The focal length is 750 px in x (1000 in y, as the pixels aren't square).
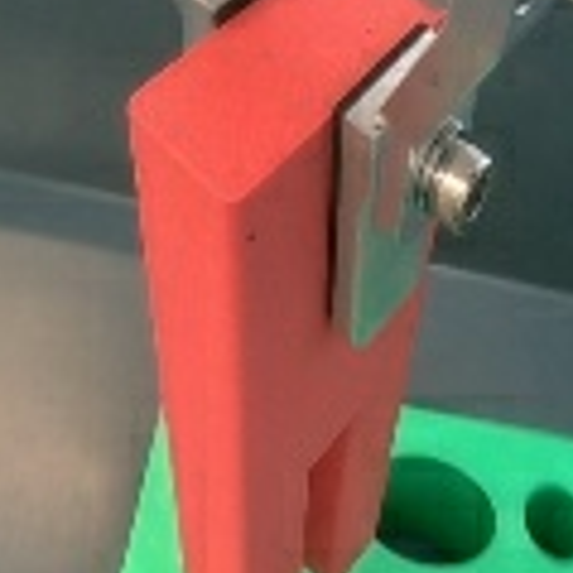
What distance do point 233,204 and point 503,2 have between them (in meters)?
0.04

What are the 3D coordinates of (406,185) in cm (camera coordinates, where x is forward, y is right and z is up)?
(11.8, 1.9, 1.1)

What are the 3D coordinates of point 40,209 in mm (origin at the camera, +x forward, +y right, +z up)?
(455, -148, 34)

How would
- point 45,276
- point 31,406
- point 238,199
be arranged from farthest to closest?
point 45,276 → point 31,406 → point 238,199

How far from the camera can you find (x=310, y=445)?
0.16 meters

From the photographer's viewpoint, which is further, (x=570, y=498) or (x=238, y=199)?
(x=570, y=498)

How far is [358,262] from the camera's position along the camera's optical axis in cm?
12.6

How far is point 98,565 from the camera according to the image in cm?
33.4

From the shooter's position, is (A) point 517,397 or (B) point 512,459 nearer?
(B) point 512,459

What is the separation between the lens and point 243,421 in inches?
5.30

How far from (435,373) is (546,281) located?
8.4cm

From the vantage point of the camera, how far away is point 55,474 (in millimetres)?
358

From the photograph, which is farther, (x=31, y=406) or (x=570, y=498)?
(x=31, y=406)

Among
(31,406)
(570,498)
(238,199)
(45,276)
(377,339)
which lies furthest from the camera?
(45,276)

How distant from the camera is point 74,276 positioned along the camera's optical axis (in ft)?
1.40

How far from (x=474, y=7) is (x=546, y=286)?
351mm

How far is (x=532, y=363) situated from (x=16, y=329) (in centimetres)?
27.9

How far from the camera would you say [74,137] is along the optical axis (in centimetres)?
45.2

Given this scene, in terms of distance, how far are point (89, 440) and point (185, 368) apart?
252 millimetres

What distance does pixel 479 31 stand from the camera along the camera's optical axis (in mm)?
108

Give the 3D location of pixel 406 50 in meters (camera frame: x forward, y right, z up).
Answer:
(0.119, 0.018, 0.027)

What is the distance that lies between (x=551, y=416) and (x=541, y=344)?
0.121 ft

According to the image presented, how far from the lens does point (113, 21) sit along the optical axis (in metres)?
0.42
